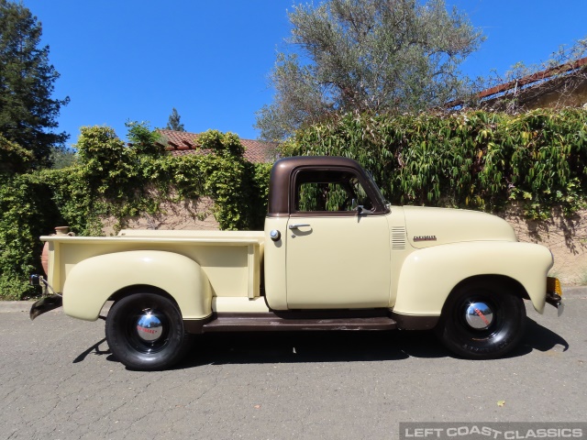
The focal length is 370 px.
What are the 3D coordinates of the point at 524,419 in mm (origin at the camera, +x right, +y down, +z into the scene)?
(1630, 1410, 2627)

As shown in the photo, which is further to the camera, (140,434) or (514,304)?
(514,304)

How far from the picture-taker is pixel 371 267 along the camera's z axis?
342 cm

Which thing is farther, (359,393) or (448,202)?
(448,202)

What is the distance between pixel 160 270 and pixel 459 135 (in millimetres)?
4899

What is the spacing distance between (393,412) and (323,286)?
1.15 meters

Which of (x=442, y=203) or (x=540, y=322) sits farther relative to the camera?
(x=442, y=203)

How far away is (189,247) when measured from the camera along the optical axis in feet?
11.6

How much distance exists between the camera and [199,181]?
638cm

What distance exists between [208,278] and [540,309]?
313cm

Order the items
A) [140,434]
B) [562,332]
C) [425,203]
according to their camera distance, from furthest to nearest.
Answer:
[425,203]
[562,332]
[140,434]

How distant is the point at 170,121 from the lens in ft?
238

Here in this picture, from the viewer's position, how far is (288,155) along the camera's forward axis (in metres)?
6.39

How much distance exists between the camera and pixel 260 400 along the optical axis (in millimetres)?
2963

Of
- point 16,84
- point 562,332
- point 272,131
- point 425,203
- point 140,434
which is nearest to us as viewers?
point 140,434

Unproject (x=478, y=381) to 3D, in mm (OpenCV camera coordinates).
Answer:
(1564, 1370, 3146)

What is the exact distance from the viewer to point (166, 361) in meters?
3.46

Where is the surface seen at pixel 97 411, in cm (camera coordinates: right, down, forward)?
(-150, 147, 286)

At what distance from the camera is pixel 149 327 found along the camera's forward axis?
3463mm

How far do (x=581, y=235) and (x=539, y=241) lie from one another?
63cm

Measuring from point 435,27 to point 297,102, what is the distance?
4.43m

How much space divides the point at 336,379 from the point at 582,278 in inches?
201

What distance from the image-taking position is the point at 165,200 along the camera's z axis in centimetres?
647
